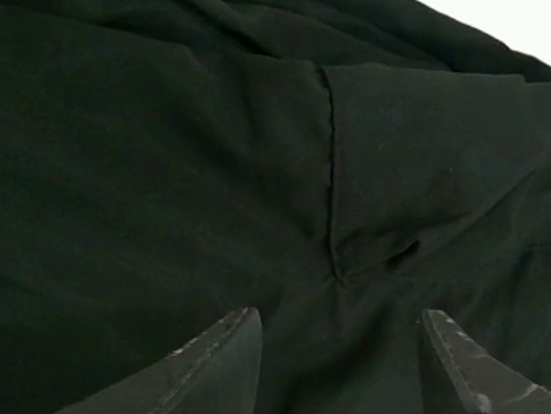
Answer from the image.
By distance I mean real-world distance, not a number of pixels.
1. distance from pixel 310,350 to pixel 277,22? Reply in plain English.
They're about 11.7 cm apart.
2. how far is it pixel 8,144 to pixel 414,268
Reply in plain English.
My estimate is 13.9 cm.
3. Locate the cloth and estimate the distance from the camera (centimetres).
178,153, 19.7 cm
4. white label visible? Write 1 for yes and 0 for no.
0
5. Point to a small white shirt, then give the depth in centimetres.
I don't see any small white shirt in this image.
